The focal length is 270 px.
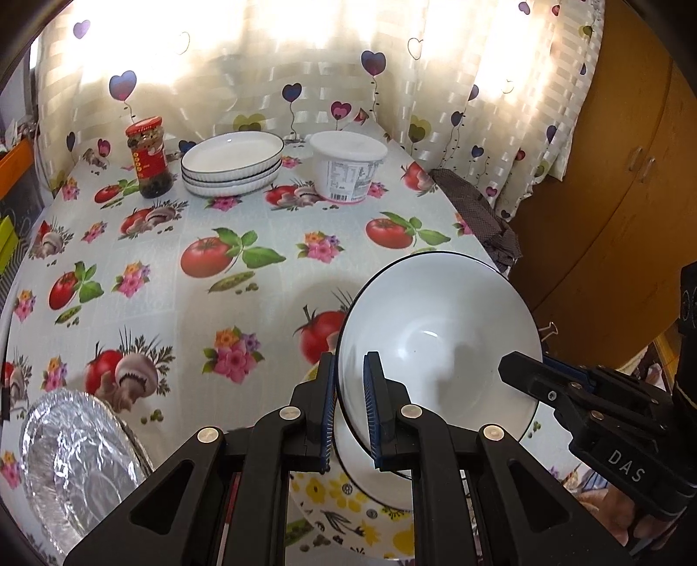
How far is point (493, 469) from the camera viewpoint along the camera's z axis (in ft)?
0.16

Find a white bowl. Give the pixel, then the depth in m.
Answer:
(440, 340), 0.167 m

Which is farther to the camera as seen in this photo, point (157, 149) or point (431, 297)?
point (157, 149)

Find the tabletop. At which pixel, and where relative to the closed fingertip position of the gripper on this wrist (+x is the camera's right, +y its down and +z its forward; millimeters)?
(174, 279), offset (-199, -50, 135)

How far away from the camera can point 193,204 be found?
1.158 ft

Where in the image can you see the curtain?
[262, 57]

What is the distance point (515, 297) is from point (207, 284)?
0.29 meters

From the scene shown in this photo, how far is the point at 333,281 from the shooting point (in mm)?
302

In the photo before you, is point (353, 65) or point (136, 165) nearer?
point (136, 165)

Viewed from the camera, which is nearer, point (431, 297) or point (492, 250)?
point (431, 297)

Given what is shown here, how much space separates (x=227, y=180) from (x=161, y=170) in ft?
0.48

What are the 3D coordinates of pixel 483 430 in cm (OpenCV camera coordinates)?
(4.2, 4.2, 6.6)

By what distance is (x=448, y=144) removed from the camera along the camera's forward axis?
2.200ft

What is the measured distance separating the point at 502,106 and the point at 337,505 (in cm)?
94.9

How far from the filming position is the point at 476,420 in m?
0.14

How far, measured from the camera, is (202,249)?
29.9 cm

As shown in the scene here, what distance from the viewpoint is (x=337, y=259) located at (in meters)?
0.32

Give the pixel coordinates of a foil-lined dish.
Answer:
(74, 453)

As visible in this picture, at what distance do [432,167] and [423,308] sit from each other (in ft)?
2.19

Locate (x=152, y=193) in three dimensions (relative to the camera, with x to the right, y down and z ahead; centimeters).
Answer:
(-33.2, -16.8, 34.6)

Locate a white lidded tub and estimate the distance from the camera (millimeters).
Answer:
(349, 168), 344 millimeters

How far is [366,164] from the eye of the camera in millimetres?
345

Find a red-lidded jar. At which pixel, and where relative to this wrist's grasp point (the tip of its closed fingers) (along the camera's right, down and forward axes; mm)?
(148, 157), offset (-313, -249, 167)
